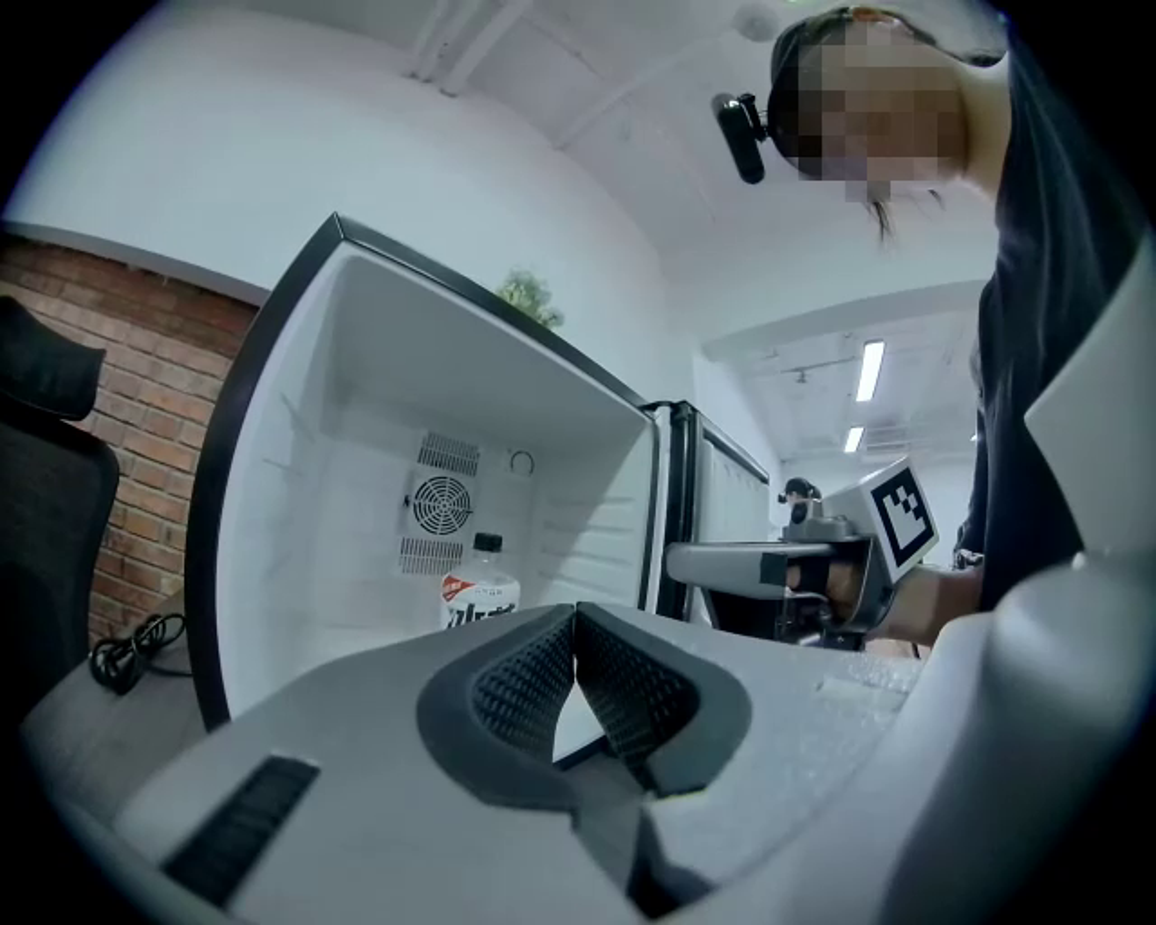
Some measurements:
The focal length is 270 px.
How wide is the round fan grille from the gripper's point of view in inches? Leave out the unit.
3.3
